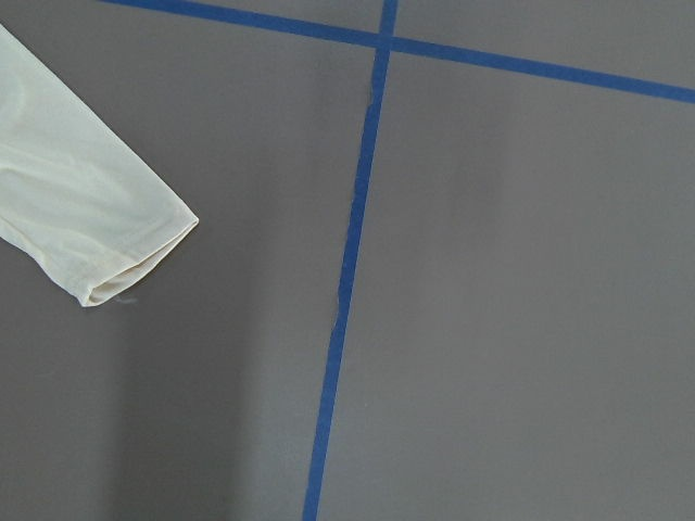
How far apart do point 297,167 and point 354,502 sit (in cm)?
24.0

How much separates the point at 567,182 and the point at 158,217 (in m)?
0.288

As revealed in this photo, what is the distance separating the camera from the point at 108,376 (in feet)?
1.132

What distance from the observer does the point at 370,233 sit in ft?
1.157

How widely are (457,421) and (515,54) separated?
0.264 metres

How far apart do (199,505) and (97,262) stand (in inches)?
7.18

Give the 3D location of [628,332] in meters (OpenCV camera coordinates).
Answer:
(0.203, 0.054, 0.364)

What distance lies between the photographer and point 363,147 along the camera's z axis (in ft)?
1.151

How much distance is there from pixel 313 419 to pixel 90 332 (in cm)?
16.5

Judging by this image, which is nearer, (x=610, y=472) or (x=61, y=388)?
(x=61, y=388)

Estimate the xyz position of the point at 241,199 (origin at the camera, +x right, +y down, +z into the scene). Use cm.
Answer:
(-7.4, -4.1, 34.7)

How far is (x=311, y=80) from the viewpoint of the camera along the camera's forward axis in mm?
348

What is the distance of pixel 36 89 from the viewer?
0.336m

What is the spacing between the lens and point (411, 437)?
35.7cm

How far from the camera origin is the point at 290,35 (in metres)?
0.346

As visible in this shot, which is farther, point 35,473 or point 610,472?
point 610,472

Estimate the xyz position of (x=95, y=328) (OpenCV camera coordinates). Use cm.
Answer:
(-17.4, 4.8, 34.4)

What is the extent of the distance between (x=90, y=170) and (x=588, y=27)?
36.1 centimetres

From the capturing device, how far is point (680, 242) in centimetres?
36.5

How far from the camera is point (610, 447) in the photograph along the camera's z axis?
0.365 meters
